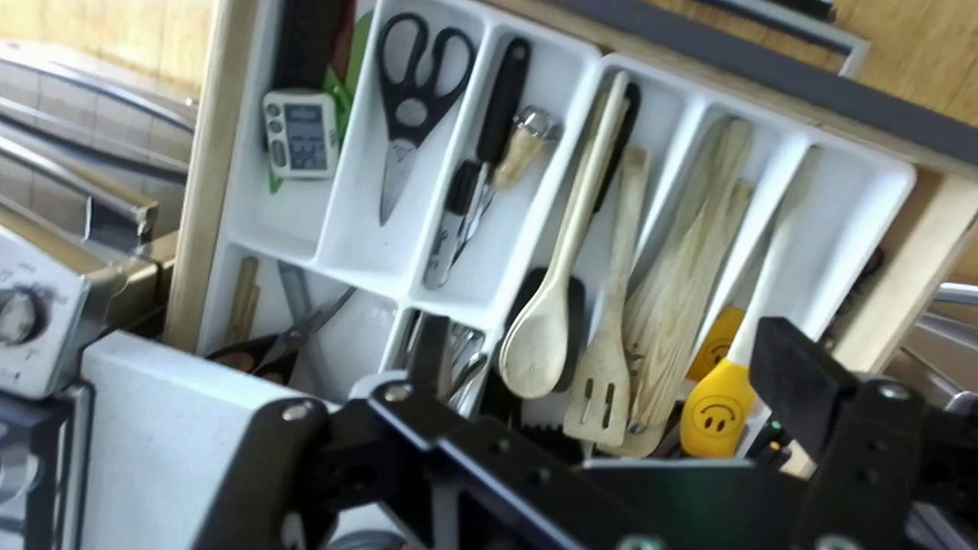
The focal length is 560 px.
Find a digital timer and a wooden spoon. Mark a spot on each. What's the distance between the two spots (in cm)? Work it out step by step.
Digital timer: pixel (303, 135), depth: about 51.7 cm
Wooden spoon: pixel (537, 354), depth: about 51.6 cm
Difference across the image: about 29.5 cm
Depth difference = 51.7 - 51.6 = 0.1 cm
Straight-line distance = sqrt(difference across the image^2 + depth difference^2) = sqrt(29.5^2 + 0.1^2) = 29.5 cm
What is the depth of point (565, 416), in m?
0.558
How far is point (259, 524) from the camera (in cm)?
8.2
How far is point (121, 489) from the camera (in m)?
0.512
